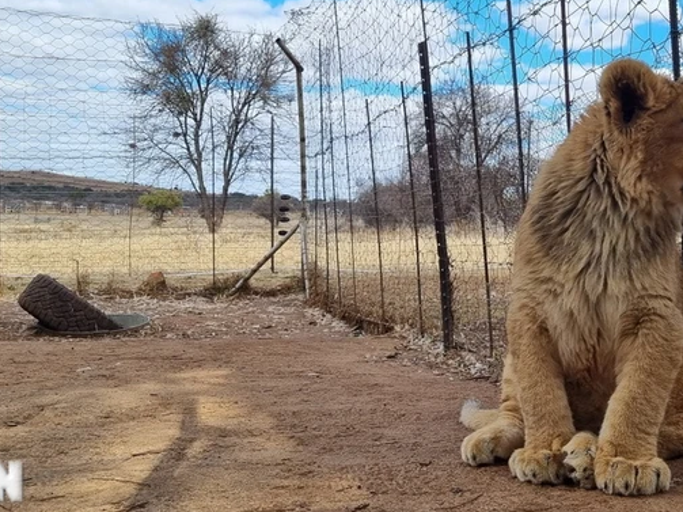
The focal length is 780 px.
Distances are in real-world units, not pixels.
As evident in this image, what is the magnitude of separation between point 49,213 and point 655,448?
70.8 ft

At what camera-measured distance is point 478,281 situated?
738 centimetres

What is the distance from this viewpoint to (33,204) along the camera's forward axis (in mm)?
21224

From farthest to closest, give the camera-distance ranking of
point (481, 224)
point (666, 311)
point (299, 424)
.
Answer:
1. point (481, 224)
2. point (299, 424)
3. point (666, 311)

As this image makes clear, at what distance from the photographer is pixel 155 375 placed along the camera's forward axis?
258 inches

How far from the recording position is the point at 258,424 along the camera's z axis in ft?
15.3

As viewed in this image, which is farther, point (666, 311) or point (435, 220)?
point (435, 220)

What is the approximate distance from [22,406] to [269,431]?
1.77 metres

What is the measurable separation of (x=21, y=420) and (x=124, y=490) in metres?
1.76

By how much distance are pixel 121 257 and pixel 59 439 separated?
591 inches

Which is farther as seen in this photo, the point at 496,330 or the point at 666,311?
the point at 496,330

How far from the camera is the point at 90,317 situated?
32.4ft

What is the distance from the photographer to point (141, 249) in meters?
20.0

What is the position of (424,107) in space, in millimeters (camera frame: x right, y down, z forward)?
(766, -1356, 7079)

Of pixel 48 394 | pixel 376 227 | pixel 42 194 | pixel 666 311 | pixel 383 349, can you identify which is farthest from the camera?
pixel 42 194

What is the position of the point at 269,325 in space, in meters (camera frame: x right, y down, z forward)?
(-0.94, 0.93, 10.70)

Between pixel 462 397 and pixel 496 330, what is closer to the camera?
pixel 462 397

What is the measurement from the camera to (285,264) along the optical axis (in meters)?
16.9

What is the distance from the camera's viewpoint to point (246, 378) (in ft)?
20.9

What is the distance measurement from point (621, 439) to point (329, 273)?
914cm

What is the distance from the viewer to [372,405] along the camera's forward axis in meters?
5.12

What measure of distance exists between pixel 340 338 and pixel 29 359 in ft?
10.6

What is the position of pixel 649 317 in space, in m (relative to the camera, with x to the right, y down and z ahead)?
(1.34, 0.27, 3.26)
